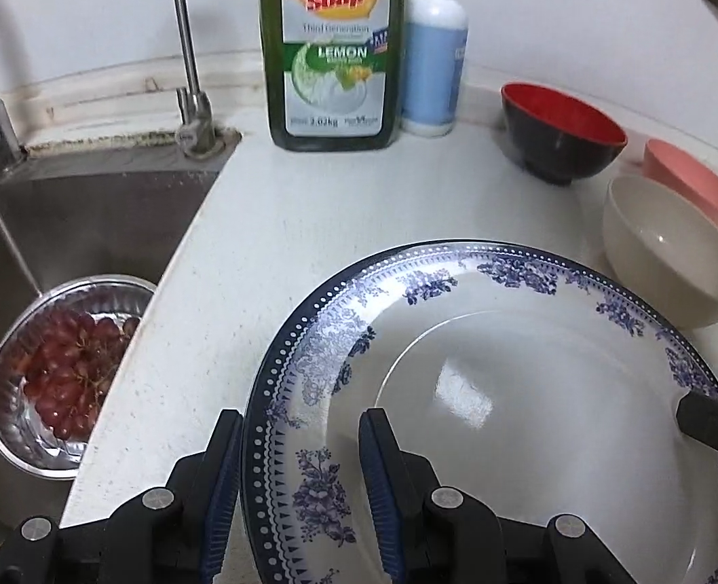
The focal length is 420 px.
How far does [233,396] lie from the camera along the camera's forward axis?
17.5cm

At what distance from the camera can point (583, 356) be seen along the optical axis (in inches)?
6.75

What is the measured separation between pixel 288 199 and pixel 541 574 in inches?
10.39

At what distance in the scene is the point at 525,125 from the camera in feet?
0.973

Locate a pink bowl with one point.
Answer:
(688, 186)

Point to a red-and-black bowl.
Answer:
[562, 125]

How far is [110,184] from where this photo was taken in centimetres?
34.5

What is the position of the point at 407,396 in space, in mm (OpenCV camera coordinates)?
(18, 37, 145)

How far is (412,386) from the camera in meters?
0.148

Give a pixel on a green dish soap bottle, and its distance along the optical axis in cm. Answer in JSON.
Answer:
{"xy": [334, 8], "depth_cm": 24.1}

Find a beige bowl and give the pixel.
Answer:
(666, 254)

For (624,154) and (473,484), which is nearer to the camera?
(473,484)

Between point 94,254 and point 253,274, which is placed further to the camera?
point 94,254

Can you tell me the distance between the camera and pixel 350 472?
11.2 centimetres

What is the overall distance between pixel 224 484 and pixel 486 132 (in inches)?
16.22

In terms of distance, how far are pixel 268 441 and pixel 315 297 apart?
0.060 m

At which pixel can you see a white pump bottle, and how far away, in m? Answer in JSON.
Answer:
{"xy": [436, 51], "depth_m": 0.304}

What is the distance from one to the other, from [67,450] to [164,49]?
425 millimetres

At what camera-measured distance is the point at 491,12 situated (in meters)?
0.330

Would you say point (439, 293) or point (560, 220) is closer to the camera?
point (439, 293)

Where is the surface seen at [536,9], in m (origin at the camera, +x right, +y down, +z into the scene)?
(0.188, -0.281, 0.320)

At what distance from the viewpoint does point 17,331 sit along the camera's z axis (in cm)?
34.8

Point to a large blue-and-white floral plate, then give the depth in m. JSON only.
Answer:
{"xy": [509, 395], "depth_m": 0.157}
